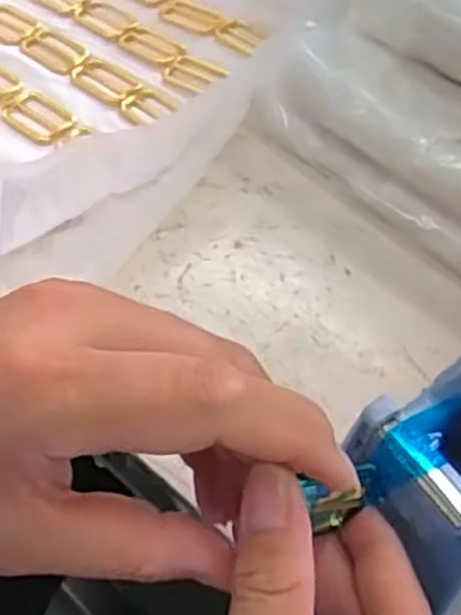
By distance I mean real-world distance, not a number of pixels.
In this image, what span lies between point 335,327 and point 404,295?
0.143 ft

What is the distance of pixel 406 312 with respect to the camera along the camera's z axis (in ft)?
1.356

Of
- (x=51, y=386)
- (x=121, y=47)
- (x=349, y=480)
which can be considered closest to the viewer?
(x=51, y=386)

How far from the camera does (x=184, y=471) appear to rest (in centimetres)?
27.5

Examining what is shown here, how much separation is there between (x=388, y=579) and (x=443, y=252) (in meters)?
0.221

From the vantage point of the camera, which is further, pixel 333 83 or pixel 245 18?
pixel 245 18

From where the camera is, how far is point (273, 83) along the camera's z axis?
0.452m

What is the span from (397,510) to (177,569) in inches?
3.12

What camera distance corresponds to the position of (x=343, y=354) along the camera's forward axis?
1.307ft

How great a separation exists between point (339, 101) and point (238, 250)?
0.101 m

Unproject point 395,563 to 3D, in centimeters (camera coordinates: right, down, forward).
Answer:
(5.0, 7.7, 24.9)

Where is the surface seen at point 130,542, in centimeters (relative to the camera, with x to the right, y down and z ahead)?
(-2.9, 6.7, 23.3)

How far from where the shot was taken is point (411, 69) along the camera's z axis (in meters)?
0.434

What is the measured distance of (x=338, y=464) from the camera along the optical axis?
22.7 centimetres

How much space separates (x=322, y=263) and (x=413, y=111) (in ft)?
0.307

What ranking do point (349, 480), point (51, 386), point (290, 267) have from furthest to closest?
point (290, 267), point (349, 480), point (51, 386)

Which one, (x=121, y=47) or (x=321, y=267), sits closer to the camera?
(x=321, y=267)

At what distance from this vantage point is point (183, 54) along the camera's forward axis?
20.70 inches

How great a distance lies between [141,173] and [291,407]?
0.823 ft

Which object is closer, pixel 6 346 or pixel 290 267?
pixel 6 346

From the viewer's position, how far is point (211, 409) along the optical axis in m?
0.207

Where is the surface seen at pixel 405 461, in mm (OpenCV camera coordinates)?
(56, 49, 262)

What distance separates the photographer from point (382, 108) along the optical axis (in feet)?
1.351
